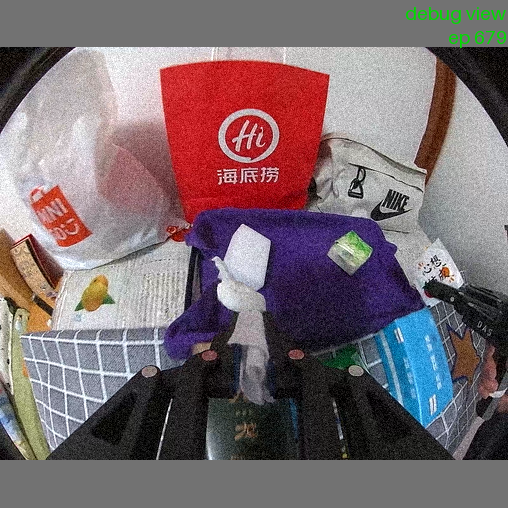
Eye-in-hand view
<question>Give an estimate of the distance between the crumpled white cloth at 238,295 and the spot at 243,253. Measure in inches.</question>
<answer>4.6 in</answer>
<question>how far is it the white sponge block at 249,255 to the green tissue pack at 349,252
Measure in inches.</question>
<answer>6.0 in</answer>
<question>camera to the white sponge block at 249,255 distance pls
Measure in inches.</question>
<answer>9.5 in</answer>
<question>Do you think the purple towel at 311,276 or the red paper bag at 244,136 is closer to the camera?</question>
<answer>the red paper bag</answer>
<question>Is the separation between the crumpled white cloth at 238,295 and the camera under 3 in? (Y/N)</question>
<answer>N</answer>
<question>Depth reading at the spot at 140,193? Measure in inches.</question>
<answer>9.0 in</answer>
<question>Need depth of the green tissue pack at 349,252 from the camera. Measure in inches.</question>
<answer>10.5 in</answer>
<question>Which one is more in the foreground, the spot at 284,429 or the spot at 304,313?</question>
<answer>the spot at 284,429</answer>
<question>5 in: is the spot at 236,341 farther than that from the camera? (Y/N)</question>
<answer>N</answer>
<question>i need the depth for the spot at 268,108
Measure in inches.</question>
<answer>7.6 in</answer>
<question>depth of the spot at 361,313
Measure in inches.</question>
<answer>9.5 in</answer>
